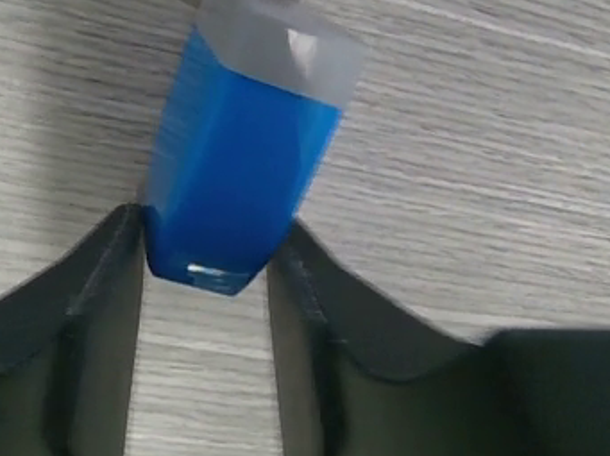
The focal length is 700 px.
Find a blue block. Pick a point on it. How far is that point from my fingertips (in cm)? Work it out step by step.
Where the fingertips would meet: at (202, 227), depth ≈ 14.9 cm
Blue block: at (267, 72), depth ≈ 10.7 cm
Ahead = object depth - fingertip depth = 10.7 - 14.9 = -4.2 cm
Right of the fingertips ≈ 1.1 cm
Down from the fingertips ≈ -2.9 cm
Total distance = √(ahead² + right² + down²) = √((-4.2)² + 1.1² + (-2.9)²) = 5.2 cm
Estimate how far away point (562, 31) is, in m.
0.16
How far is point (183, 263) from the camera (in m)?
0.12
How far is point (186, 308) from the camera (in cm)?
16.6
